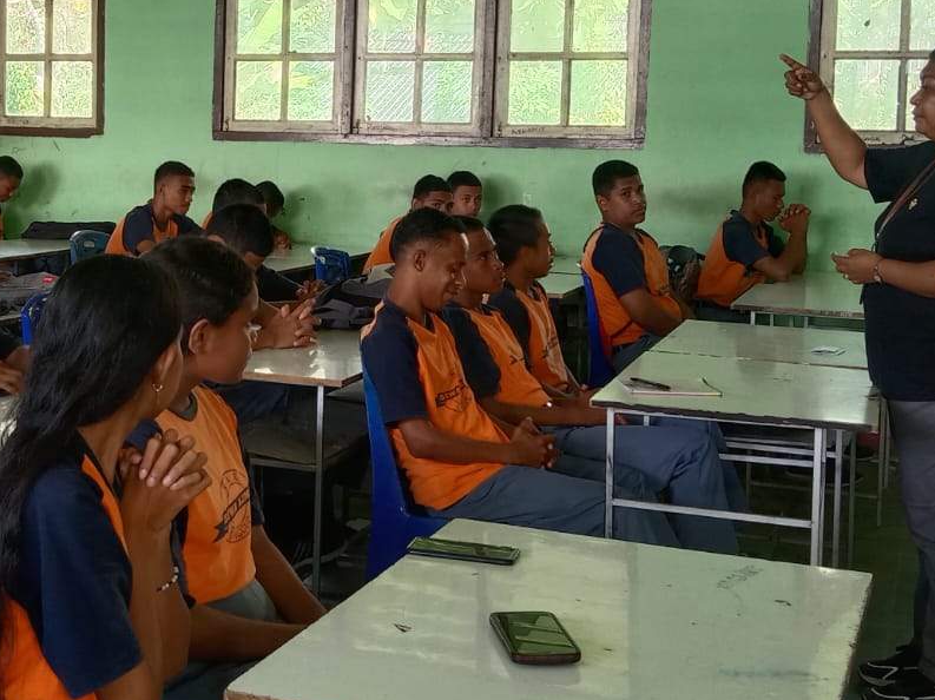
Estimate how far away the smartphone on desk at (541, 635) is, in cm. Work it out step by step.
Edges: (490, 615), (580, 658)
True size: about 12.4 cm
Size in pixels = sqrt((580 - 490)^2 + (658 - 615)^2) = 100 px
Focal length: about 1400 px
Distance from the camera = focal length * true size / size in pixels = 1400 * 12.4 / 100 = 173.6 cm
